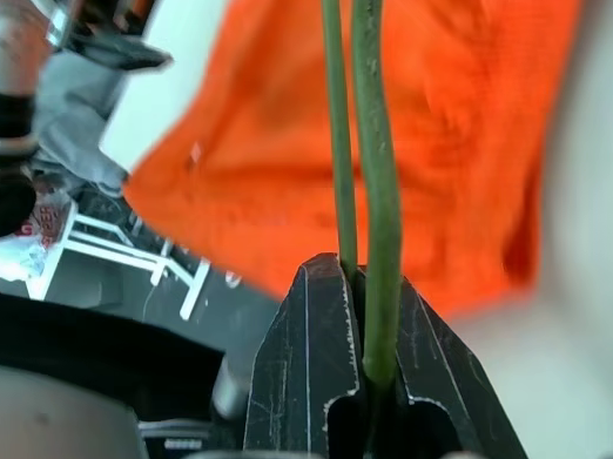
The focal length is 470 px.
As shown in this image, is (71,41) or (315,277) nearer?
(315,277)

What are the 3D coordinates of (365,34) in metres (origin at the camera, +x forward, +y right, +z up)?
(0.063, 0.008, 0.026)

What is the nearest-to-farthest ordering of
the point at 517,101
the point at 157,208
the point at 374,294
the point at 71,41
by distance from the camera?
the point at 374,294 < the point at 517,101 < the point at 71,41 < the point at 157,208

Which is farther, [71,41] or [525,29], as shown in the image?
[71,41]

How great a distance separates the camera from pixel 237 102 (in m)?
0.352

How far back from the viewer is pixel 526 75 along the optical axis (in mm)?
185

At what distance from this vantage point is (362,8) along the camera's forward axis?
6.3 centimetres

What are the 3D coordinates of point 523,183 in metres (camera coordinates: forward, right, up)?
(0.174, 0.082, 0.017)

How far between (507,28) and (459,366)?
0.591 ft

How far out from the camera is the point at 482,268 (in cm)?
17.0

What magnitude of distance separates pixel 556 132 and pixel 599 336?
0.086 metres

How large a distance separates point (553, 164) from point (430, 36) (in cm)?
8.3

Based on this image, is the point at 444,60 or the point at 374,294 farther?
the point at 444,60

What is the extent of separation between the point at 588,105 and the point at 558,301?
82 millimetres

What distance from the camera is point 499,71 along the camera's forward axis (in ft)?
0.628

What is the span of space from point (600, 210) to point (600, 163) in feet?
0.064

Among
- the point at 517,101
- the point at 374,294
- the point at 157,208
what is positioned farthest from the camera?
the point at 157,208

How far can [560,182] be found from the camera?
0.183 m

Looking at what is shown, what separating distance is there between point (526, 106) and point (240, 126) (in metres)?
0.212

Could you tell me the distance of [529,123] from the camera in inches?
7.09

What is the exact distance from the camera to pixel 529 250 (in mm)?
177

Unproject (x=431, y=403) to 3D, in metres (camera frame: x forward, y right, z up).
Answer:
(0.056, 0.016, -0.022)

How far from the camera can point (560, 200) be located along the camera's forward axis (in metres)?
0.180
